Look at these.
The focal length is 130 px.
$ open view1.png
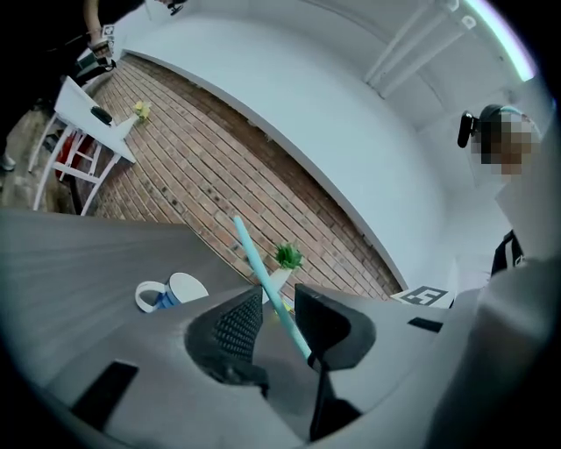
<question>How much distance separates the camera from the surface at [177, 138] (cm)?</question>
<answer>roughly 63.1 cm</answer>
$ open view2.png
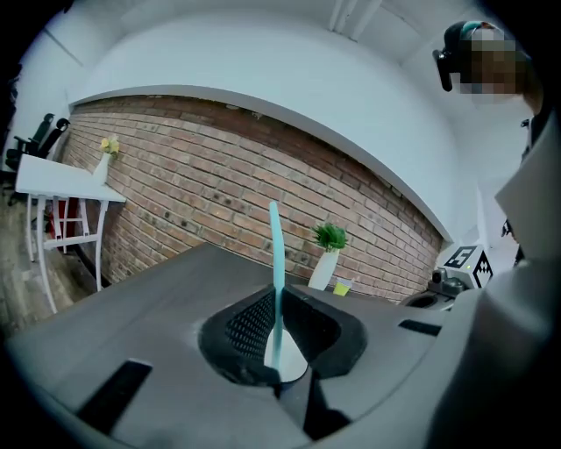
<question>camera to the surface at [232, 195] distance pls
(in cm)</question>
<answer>roughly 59.2 cm</answer>
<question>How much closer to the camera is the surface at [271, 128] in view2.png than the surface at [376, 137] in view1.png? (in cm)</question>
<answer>15.0 cm</answer>
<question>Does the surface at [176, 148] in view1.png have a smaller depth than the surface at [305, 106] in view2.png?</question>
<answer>no</answer>
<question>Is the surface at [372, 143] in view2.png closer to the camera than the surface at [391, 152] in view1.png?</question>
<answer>yes</answer>
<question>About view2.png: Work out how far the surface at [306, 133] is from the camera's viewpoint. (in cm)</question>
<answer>roughly 62.2 cm</answer>
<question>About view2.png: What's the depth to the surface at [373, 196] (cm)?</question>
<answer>roughly 68.6 cm</answer>
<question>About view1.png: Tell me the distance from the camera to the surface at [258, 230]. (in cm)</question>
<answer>roughly 71.3 cm</answer>
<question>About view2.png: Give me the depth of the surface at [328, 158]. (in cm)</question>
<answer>roughly 64.2 cm</answer>
